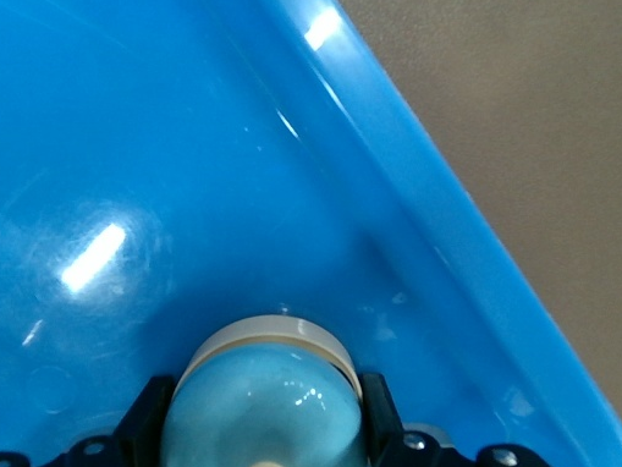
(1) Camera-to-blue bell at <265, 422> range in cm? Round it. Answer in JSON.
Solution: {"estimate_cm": 11}
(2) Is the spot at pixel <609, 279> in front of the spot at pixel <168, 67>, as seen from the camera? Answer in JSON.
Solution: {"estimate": false}
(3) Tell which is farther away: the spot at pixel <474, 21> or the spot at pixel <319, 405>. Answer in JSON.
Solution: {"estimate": "spot at pixel <474, 21>"}
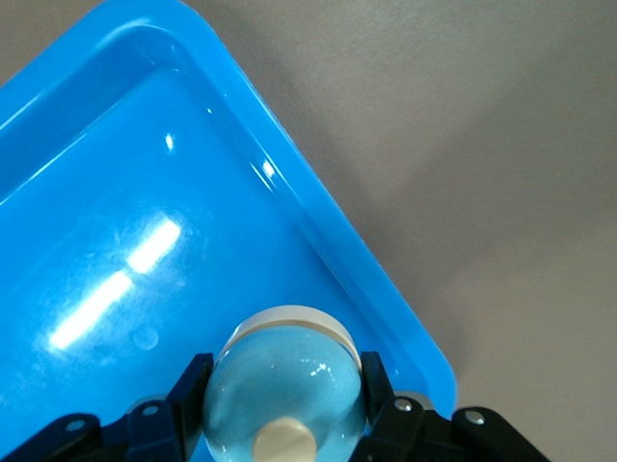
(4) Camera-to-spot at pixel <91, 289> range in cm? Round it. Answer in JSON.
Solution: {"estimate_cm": 21}
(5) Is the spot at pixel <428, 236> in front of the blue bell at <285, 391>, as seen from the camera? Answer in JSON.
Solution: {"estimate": false}
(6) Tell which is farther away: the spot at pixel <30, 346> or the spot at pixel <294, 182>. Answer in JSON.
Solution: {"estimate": "spot at pixel <30, 346>"}
